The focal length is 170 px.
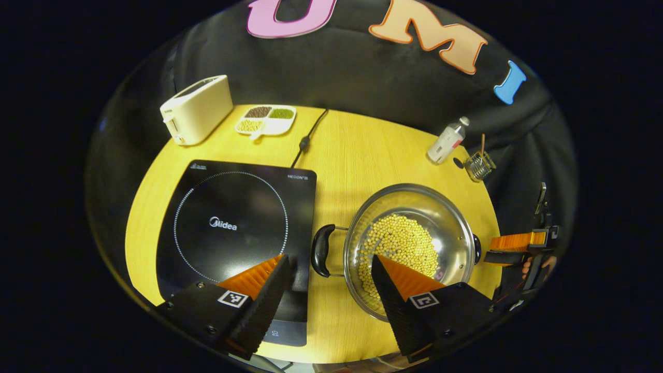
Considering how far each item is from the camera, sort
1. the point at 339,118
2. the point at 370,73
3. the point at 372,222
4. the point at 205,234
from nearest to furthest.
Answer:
the point at 205,234 < the point at 372,222 < the point at 370,73 < the point at 339,118

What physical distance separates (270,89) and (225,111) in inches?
5.95

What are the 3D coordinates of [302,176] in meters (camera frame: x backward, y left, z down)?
(-0.265, 0.049, -0.025)

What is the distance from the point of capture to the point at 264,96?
1.324ft

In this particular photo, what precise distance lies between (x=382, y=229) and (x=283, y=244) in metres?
0.164

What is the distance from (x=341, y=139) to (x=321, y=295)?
0.395m

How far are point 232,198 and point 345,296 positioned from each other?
0.814ft

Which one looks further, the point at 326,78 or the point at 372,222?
the point at 326,78

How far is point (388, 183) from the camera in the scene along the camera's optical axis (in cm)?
36.0

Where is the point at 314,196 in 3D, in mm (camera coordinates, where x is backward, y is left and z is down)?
(-250, 28, 10)

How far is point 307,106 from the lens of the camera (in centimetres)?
45.9

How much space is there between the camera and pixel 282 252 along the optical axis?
0.193 metres

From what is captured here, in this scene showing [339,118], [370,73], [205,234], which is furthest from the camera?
[339,118]

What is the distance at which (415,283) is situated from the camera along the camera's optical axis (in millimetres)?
90

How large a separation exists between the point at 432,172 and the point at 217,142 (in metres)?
0.597

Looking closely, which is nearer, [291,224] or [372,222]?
[291,224]

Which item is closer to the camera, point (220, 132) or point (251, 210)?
point (251, 210)

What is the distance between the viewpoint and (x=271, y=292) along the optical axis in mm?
92

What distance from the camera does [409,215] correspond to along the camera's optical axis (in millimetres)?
286

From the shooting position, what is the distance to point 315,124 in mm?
418

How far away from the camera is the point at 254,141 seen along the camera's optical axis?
0.359 metres

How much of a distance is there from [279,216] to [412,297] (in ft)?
0.643

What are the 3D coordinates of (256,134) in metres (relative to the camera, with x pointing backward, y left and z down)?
(-0.356, 0.187, -0.155)
